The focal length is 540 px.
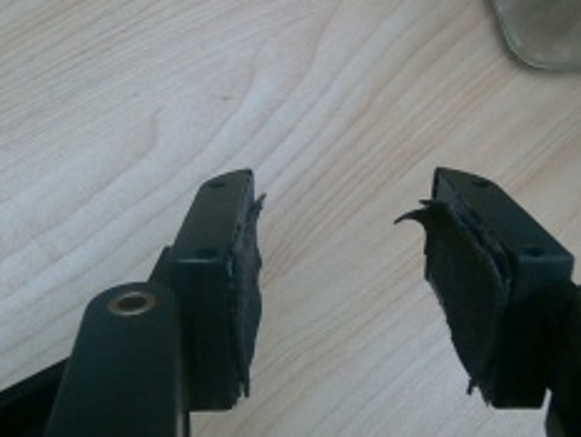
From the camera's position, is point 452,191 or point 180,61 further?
point 180,61

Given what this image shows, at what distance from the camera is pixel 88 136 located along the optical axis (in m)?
0.215

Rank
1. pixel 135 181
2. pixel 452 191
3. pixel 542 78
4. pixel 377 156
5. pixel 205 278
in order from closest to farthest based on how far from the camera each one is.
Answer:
pixel 205 278, pixel 452 191, pixel 135 181, pixel 377 156, pixel 542 78

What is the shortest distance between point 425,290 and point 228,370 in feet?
0.481

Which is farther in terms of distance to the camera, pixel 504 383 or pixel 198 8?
pixel 198 8

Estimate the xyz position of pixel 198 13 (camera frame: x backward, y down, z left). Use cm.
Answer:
(-24.5, -9.2, 4.1)

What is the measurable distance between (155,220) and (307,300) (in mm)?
65

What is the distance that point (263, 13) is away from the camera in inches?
9.88

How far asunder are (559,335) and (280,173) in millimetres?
155

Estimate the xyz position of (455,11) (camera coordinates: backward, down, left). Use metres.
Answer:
(-0.270, -0.104, -0.083)

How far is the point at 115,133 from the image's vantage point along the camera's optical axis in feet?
0.714

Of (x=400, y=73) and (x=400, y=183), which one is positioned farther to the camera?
(x=400, y=73)

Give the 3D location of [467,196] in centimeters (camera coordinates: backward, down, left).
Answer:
(-9.8, -0.4, -3.2)

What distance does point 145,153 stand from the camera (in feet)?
0.710

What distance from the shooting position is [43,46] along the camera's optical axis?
0.227m

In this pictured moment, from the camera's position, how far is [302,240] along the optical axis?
213 mm

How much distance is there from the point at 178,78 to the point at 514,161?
0.503ft

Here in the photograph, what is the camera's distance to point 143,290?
7.7cm

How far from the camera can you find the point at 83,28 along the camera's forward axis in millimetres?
233

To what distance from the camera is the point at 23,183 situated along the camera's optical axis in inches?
8.04

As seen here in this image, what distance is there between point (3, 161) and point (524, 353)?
0.195m

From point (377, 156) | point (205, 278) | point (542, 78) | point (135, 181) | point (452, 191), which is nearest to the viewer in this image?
point (205, 278)

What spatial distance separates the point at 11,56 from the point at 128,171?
7.0 cm
